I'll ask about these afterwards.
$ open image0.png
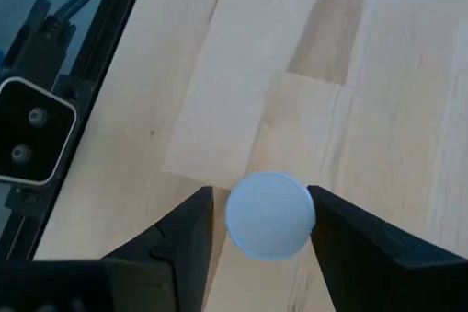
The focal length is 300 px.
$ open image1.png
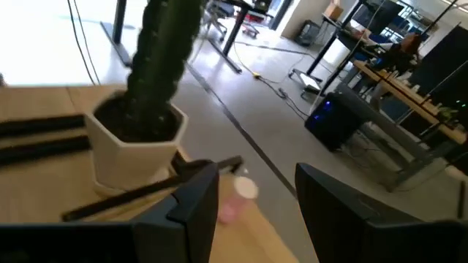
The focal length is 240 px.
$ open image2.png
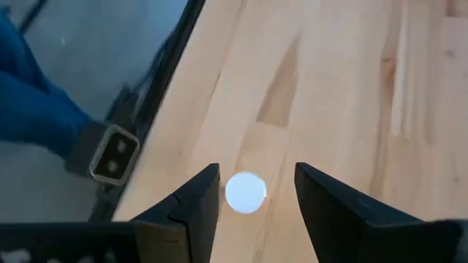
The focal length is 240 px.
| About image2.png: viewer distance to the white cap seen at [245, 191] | 0.214 m |
